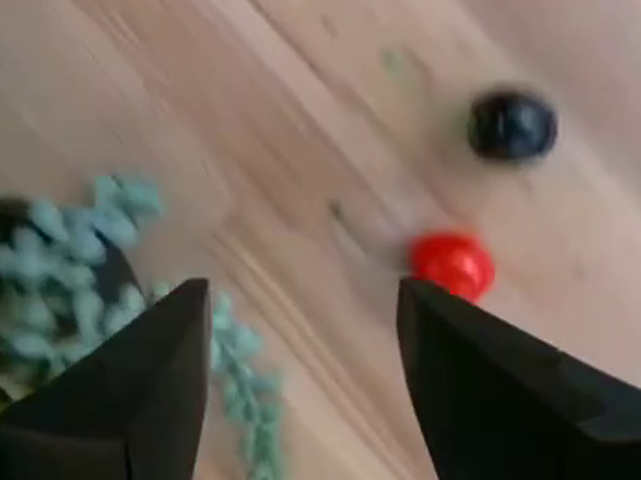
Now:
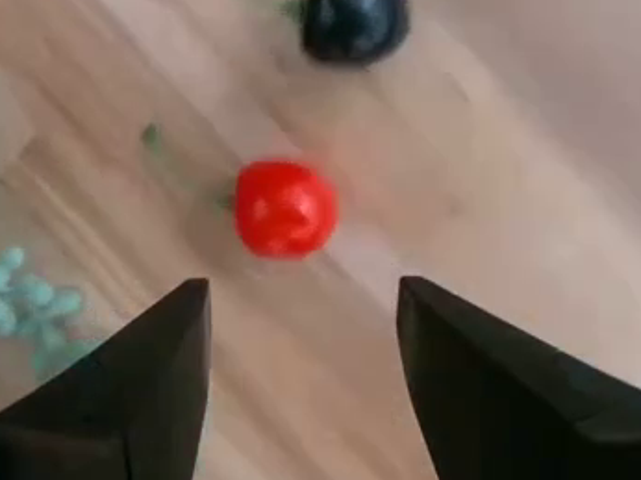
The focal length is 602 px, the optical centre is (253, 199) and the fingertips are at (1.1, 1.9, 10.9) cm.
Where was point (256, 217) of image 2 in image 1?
[432, 277]
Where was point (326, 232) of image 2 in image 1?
[486, 288]
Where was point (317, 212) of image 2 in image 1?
[479, 273]
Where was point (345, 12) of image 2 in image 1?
[510, 126]
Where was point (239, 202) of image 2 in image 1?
[416, 264]
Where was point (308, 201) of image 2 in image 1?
[471, 264]
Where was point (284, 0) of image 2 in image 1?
[453, 114]
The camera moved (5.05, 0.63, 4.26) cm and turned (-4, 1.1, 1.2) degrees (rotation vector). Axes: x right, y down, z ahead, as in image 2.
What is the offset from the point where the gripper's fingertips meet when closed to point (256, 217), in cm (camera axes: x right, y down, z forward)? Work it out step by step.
In image 1: (432, 277)
Lens distortion: small
Without the rotation = (432, 277) rotated by (4, -1.1, -1.2) degrees = (420, 231)
Disparity in x = 420 - 256 = 164 px
Pixels from centre = 420 - 253 = 167 px
Depth = (focal length × move right - pixels from centre × move ahead) / disparity = (602 × 5.05 - 167 × 4.26) / 164 = (3040.1 - 711.42) / 164 = 2328.68 / 164 = 14.2 cm
Right of the camera = (x - centre x) × depth / focal length = (256 - 253) × 14.2 / 602 = 0.1 cm
Down from the camera = (y - centre y) × depth / focal length = (217 - 199) × 14.2 / 602 = 0.4 cm
Offset = (right, down, depth) - fingertips = (0.1, 0.4, 14.2) - (1.1, 1.9, 10.9) = (-1.0, -1.5, 3.3) cm
If I closed now, would that point be between the fingertips? no
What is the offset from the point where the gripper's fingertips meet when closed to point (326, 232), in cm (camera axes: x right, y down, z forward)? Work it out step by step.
In image 1: (486, 288)
Lens distortion: small
Without the rotation = (486, 288) rotated by (4, -1.1, -1.2) degrees = (472, 240)
Disparity in x = 472 - 326 = 146 px
Pixels from centre = 472 - 253 = 219 px
Depth = (focal length × move right - pixels from centre × move ahead) / disparity = (602 × 5.05 - 219 × 4.26) / 146 = (3040.1 - 932.94) / 146 = 2107.16 / 146 = 14.4 cm
Right of the camera = (x - centre x) × depth / focal length = (326 - 253) × 14.4 / 602 = 1.7 cm
Down from the camera = (y - centre y) × depth / focal length = (232 - 199) × 14.4 / 602 = 0.8 cm
Offset = (right, down, depth) - fingertips = (1.7, 0.8, 14.4) - (1.1, 1.9, 10.9) = (0.6, -1.1, 3.5) cm
If I closed now, would that point be between the fingertips? no
